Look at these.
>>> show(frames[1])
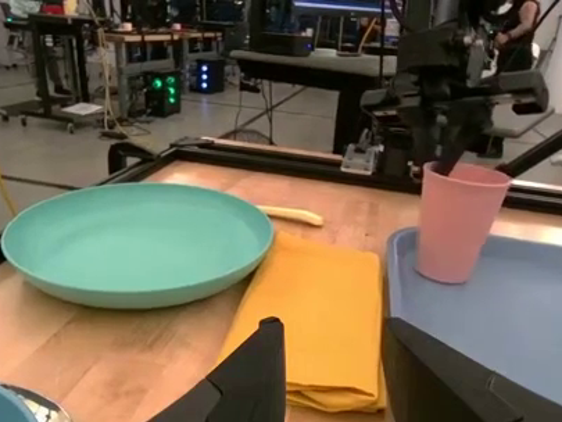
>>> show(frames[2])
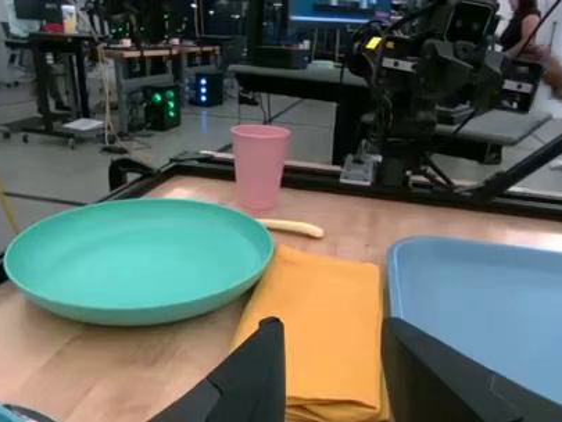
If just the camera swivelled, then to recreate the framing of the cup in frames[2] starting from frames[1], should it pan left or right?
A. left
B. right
B
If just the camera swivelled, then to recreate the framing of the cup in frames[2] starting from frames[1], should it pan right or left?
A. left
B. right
B
